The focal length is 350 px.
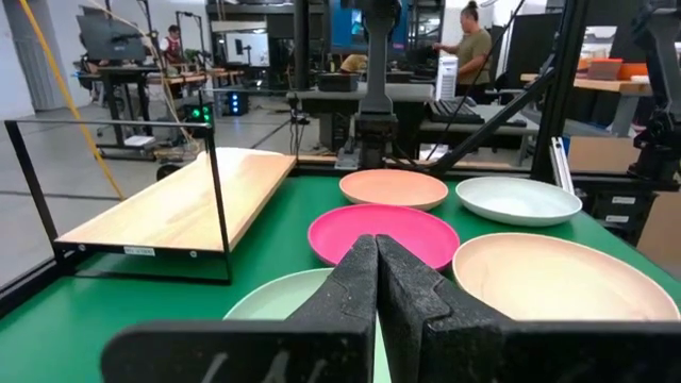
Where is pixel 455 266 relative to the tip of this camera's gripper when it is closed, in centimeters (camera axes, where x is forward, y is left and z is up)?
(26.0, -11.1, -5.8)

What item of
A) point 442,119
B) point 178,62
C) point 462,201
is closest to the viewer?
point 462,201

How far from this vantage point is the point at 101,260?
1.386 feet

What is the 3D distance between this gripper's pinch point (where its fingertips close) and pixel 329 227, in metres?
0.377

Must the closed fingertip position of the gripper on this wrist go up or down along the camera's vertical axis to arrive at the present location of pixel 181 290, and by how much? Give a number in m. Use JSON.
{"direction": "down", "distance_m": 0.085}

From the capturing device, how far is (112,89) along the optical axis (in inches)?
129.04

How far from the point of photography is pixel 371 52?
72.9cm

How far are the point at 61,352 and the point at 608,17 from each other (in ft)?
10.492

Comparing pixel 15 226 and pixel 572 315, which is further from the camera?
pixel 15 226

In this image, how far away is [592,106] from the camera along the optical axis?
255.9 centimetres

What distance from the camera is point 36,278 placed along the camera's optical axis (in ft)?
1.191

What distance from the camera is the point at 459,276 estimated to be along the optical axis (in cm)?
36.2

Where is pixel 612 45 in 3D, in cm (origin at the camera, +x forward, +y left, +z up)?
(233.4, -184.2, 102.5)

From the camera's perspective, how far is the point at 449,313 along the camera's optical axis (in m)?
0.060

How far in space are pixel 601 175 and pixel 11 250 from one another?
269.5cm

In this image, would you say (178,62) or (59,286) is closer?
(59,286)

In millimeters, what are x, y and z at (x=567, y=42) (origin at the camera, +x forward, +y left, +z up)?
(654, -430, 293)

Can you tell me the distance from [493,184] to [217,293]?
0.529 meters

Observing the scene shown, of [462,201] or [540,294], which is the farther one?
[462,201]

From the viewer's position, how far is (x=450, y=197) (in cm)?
63.7

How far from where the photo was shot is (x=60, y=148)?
12.332 feet

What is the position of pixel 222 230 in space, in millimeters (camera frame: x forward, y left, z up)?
(357, 125, -37)

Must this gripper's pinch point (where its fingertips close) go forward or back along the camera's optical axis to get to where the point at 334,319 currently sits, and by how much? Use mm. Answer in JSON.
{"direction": "back", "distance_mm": 52}

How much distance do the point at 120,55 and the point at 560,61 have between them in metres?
3.817

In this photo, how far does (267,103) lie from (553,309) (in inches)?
202.37

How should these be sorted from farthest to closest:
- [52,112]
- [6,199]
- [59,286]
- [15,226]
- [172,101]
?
[52,112] > [172,101] > [6,199] > [15,226] > [59,286]

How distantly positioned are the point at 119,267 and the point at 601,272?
556 millimetres
